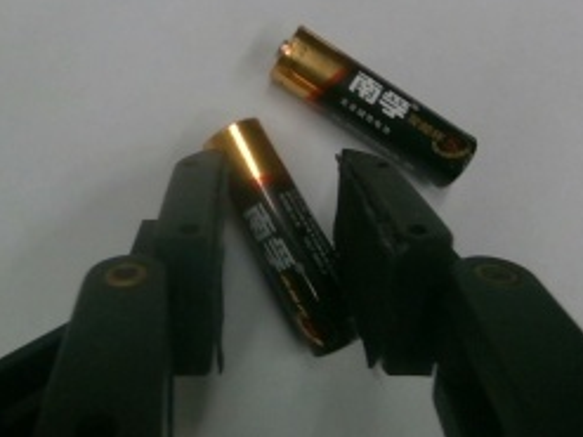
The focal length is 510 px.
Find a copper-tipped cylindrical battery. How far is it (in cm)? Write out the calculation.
Pixel: (291, 246)
Opposite edges: (229, 128), (343, 345)
Span in pixels = sqrt((343 - 229)**2 + (345 - 128)**2) = 245 px
Physical span ~ 4.7 cm
Depth = focal length * physical span / span in pixels = 510 * 4.7 / 245 = 9.8 cm
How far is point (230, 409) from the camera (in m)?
0.101
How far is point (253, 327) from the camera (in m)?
0.107
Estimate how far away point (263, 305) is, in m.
0.109
